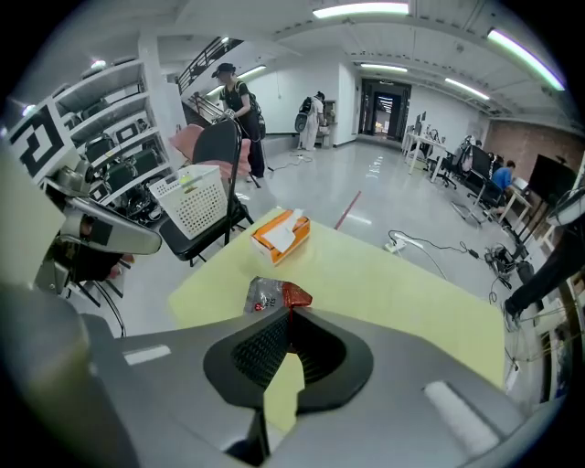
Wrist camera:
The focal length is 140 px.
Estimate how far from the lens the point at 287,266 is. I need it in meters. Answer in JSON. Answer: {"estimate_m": 0.360}
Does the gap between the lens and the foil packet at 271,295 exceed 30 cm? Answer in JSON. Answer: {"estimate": false}
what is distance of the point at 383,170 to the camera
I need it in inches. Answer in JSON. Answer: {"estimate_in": 82.9}
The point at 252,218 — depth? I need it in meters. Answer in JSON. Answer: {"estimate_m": 1.256}
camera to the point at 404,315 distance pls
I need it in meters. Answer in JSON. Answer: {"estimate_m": 0.242}
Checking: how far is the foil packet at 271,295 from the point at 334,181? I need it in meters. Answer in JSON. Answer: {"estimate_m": 1.898}
